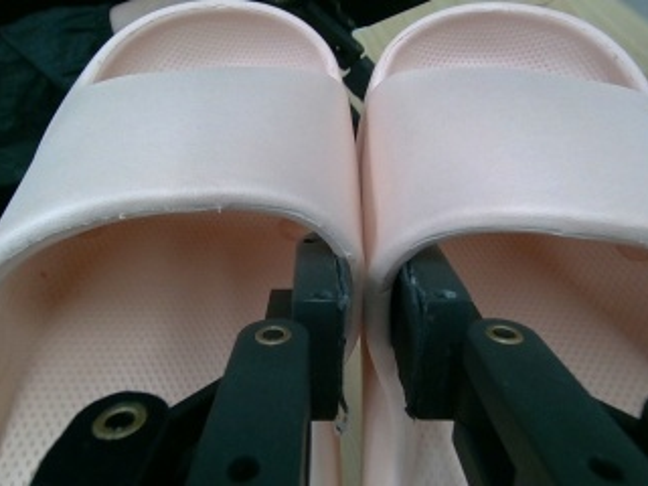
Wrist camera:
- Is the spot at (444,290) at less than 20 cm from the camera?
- yes
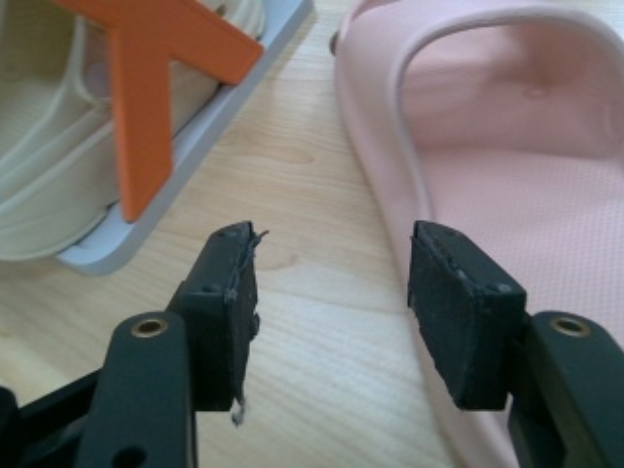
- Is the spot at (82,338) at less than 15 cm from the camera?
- no
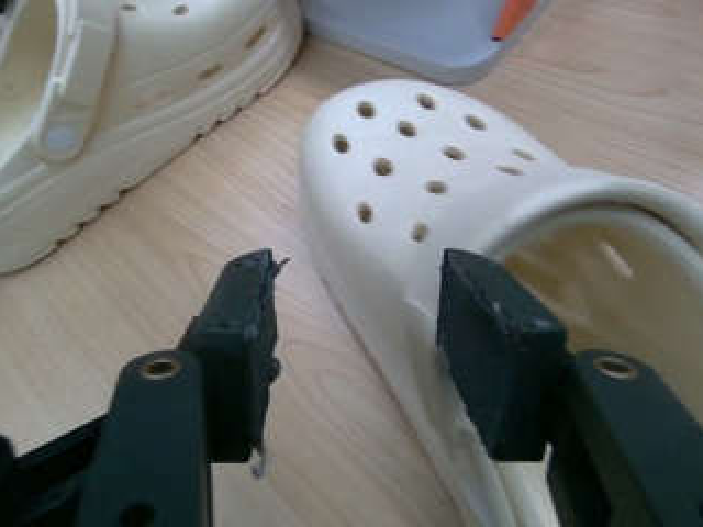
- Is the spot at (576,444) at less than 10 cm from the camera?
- yes
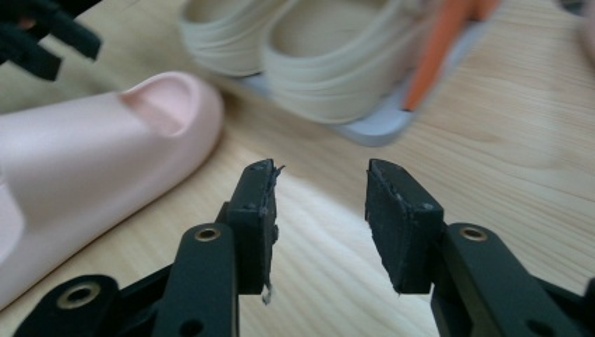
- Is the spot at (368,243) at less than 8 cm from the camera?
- no
